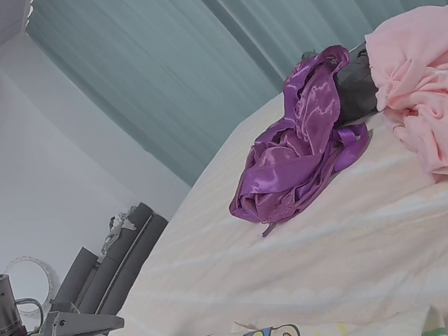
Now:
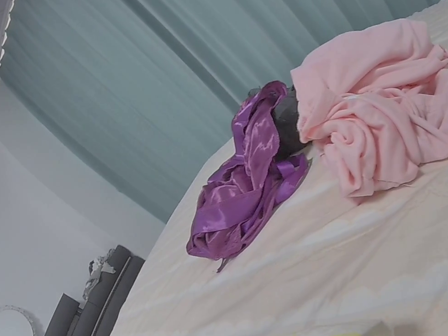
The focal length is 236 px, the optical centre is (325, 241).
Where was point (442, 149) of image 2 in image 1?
out of view
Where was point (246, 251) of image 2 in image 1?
[299, 217]
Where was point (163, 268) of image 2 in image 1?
[193, 228]
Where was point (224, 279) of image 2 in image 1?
[272, 244]
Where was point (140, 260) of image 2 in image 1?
[163, 219]
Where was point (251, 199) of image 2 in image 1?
[309, 163]
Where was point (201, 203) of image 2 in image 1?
[250, 163]
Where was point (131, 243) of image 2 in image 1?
[153, 202]
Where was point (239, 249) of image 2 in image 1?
[292, 214]
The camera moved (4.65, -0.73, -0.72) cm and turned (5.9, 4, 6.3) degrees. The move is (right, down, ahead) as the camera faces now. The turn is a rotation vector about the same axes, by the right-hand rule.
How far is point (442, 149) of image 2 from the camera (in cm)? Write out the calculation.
In image 1: out of view, so can't triangulate
Estimated depth ≈ 16.2 cm
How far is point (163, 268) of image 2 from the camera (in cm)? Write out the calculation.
In image 1: (193, 228)
Lens distortion: too large to triangulate
Estimated depth ≈ 52.6 cm
